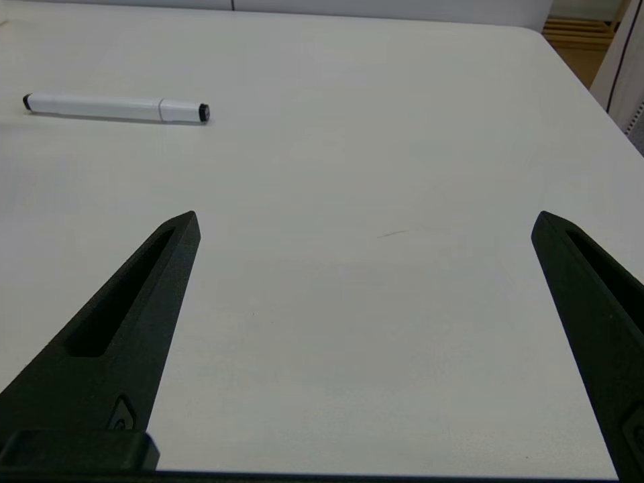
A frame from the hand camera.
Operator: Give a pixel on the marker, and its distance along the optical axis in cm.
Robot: (x=115, y=108), 41.0 cm
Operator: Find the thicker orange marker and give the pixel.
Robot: Not visible.
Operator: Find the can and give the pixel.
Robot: No can visible.
